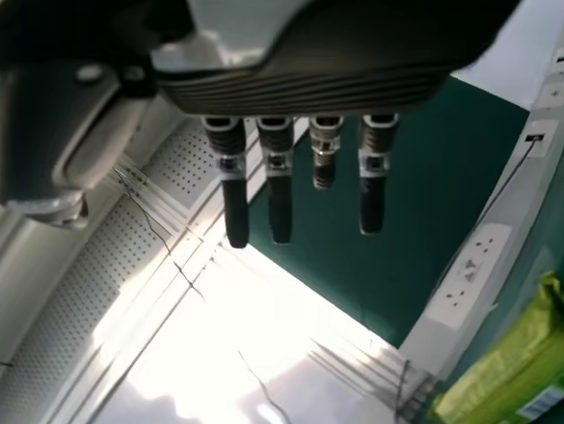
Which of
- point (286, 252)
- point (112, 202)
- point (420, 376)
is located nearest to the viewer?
point (420, 376)

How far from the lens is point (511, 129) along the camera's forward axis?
2.381 ft

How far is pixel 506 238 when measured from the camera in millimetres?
573

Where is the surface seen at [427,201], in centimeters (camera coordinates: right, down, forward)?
(30.7, -2.2, 72.9)

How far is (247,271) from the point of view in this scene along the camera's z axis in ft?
2.641

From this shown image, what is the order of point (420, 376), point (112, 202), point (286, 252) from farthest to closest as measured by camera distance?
point (112, 202)
point (286, 252)
point (420, 376)

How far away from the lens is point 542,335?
0.136 m

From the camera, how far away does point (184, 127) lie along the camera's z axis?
1043 millimetres

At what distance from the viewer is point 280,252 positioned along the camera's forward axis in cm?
79.3

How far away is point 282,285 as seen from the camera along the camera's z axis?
76.8 centimetres

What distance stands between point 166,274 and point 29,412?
24.53 inches

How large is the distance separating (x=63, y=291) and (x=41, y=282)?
0.222 feet

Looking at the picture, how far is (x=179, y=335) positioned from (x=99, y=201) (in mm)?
460

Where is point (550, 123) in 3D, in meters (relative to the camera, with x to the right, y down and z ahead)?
(0.567, -0.189, 0.632)

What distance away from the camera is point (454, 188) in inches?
28.33

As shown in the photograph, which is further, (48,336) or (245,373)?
(48,336)

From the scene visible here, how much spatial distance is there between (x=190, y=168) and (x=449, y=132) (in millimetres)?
671

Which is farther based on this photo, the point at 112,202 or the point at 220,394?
the point at 112,202

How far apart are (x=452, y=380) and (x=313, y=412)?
11.00 inches

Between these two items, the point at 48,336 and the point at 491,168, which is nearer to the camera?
the point at 491,168

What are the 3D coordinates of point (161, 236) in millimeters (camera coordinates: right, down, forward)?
(-313, 62, 912)

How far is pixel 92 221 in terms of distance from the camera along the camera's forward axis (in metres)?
0.975

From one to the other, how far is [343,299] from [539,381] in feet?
1.903
